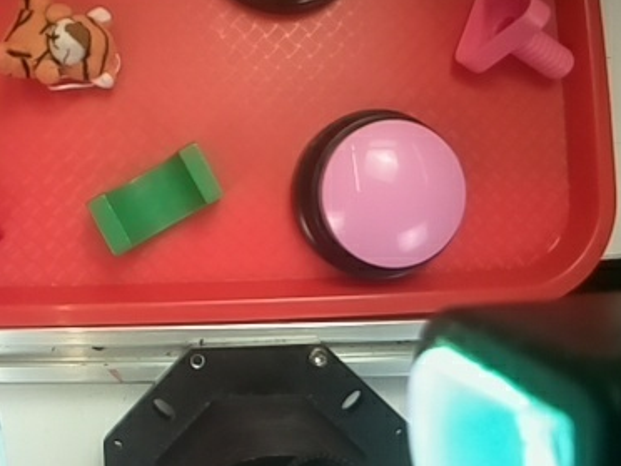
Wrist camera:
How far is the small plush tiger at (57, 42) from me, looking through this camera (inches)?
9.3in

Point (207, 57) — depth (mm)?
285mm

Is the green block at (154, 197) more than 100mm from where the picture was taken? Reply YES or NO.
YES

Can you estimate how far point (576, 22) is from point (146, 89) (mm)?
242mm

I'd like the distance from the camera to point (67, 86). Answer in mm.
254mm

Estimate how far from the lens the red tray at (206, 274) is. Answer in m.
0.290m

